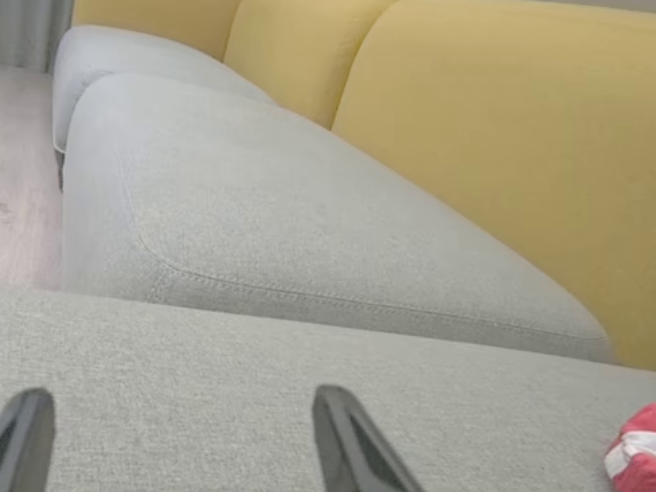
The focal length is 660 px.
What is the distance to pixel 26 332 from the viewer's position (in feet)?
0.97

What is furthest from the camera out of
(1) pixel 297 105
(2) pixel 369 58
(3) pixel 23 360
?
(1) pixel 297 105

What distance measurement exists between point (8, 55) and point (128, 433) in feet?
11.54

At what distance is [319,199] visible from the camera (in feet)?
2.56

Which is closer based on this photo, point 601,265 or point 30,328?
point 30,328

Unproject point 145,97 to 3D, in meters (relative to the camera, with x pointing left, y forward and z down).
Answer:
(0.321, 1.179, -0.264)

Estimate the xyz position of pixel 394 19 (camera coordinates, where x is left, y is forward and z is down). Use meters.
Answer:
(-0.131, 1.568, -0.480)

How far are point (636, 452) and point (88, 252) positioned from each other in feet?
1.85

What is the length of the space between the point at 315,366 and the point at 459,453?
8.8cm

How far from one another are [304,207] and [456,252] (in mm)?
176

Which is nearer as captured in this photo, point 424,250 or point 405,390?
point 405,390

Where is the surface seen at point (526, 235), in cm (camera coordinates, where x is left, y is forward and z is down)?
(-27.1, 101.5, -0.8)

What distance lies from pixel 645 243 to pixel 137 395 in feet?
2.36

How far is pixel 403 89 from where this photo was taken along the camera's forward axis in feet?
4.72

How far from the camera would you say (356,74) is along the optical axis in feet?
5.44

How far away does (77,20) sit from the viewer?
262.9 cm

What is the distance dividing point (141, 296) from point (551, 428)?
0.34 meters

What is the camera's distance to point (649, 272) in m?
0.82

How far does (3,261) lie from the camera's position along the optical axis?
1.19 metres

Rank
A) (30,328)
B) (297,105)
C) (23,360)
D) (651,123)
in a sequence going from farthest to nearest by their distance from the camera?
1. (297,105)
2. (651,123)
3. (30,328)
4. (23,360)

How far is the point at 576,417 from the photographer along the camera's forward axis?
406mm

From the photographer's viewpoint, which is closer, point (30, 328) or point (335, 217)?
point (30, 328)

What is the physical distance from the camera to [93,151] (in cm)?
95.6
